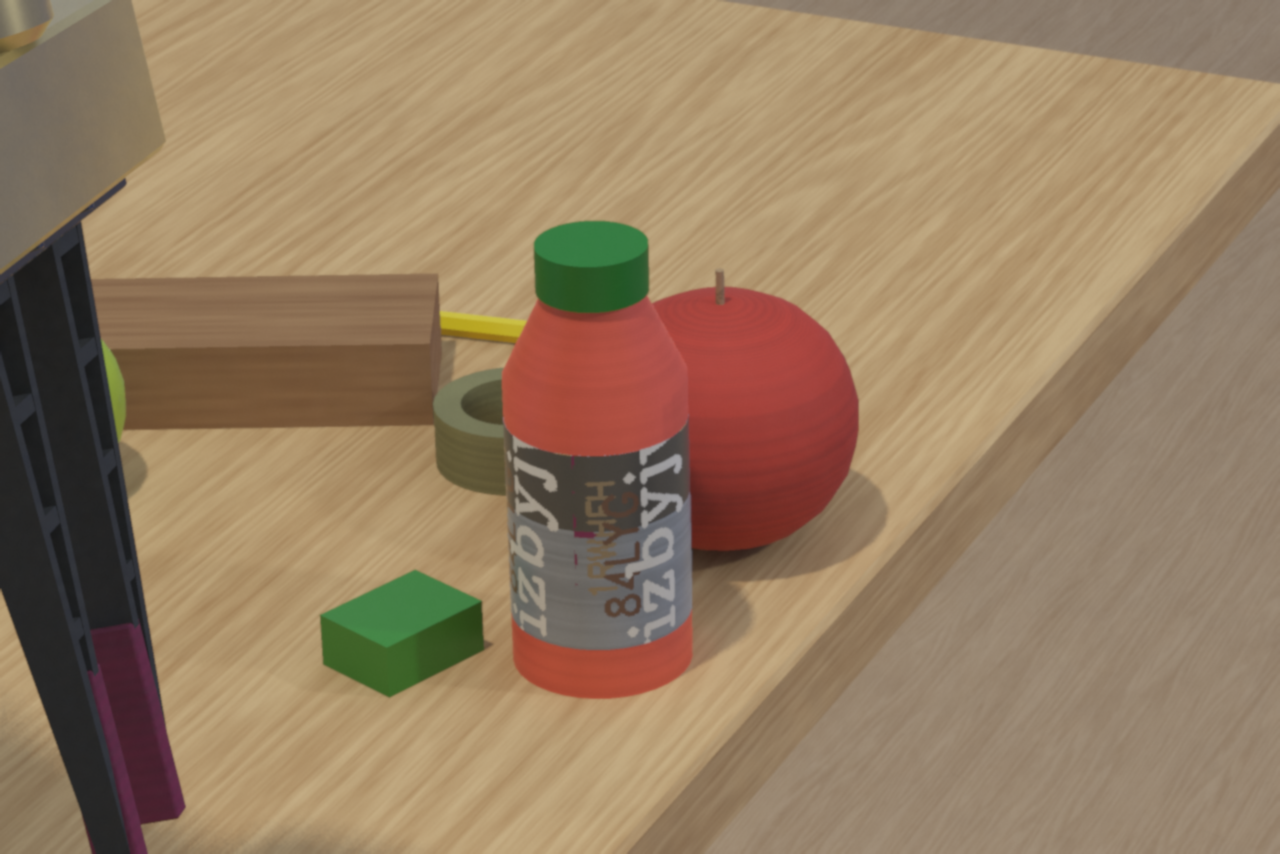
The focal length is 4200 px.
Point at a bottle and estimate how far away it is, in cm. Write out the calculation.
Pixel: (597, 473)
Endpoints: (590, 220), (603, 698)
Apparent size = √((603 − 590)² + (698 − 220)²) = 478 px
Physical size ≈ 12.8 cm
Depth = focal length × physical size / apparent size = 4200 × 12.8 / 478 = 112.5 cm
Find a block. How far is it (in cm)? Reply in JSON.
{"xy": [274, 350], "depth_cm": 126.0}
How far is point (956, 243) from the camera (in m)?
1.384
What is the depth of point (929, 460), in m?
1.243
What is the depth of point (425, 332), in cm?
126.6
